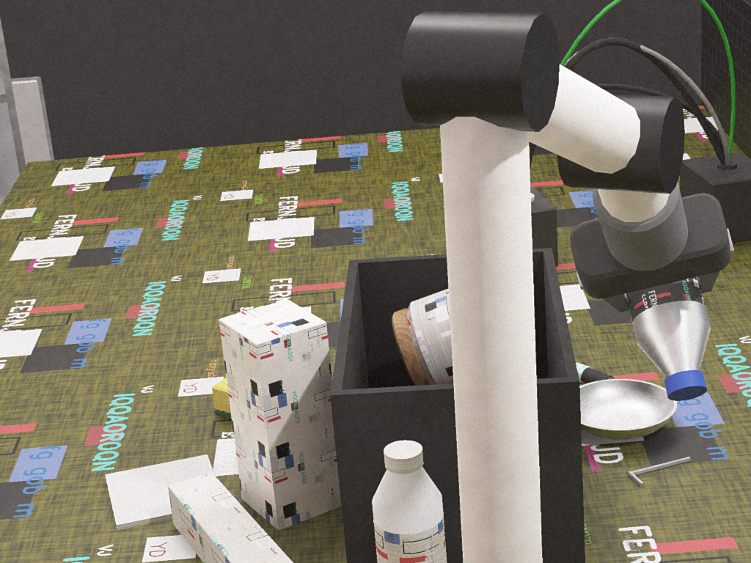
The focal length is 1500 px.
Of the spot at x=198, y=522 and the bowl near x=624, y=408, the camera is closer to the spot at x=198, y=522.
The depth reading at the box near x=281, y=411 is 1.31 m.
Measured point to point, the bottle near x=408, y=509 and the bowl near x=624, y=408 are 0.42 m apart.
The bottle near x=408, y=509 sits 1.16 m from the camera.
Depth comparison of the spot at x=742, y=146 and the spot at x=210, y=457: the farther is the spot at x=742, y=146.
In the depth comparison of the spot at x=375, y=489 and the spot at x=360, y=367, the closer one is the spot at x=375, y=489.
